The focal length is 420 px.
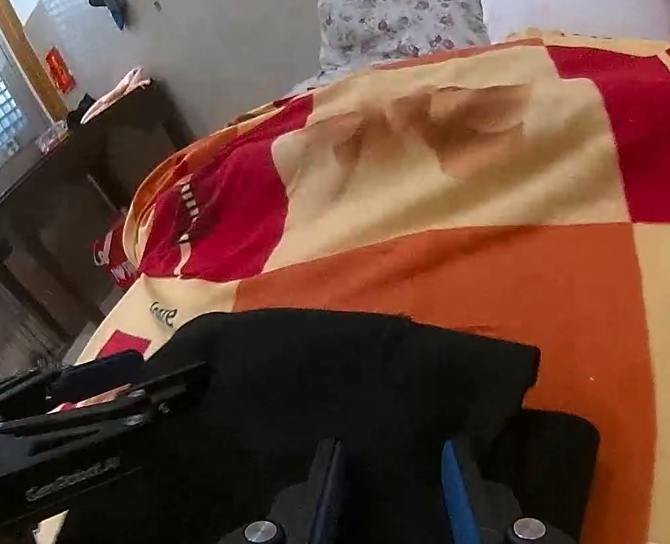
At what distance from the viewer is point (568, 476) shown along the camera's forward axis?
99 mm

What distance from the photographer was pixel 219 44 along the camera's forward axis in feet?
4.543

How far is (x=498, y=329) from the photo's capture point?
182 mm

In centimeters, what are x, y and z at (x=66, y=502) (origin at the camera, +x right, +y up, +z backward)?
(-8.6, -6.5, -9.4)

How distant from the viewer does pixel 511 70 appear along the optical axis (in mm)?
340

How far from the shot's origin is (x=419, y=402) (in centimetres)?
12.1

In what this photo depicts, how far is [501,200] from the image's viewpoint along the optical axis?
0.232m

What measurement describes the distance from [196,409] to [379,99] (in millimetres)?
342

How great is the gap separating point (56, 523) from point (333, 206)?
0.319 meters

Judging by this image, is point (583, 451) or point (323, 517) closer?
point (323, 517)

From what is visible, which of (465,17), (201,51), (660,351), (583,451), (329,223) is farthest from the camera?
(201,51)

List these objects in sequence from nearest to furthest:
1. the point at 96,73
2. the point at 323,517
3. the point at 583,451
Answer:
the point at 323,517 < the point at 583,451 < the point at 96,73

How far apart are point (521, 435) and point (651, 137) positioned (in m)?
0.194

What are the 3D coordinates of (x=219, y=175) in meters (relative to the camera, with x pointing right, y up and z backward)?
(-0.115, 0.098, -0.396)

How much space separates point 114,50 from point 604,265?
2.111 m

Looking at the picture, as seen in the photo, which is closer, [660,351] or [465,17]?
[660,351]

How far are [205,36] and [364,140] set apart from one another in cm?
146.5

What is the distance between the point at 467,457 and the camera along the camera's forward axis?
94 millimetres

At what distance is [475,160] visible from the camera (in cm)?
24.4

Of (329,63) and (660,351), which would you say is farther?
(329,63)

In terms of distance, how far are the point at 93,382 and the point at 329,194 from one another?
212 mm

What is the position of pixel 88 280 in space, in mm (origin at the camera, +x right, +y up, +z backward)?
(-1421, 14, -2100)

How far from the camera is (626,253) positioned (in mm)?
178
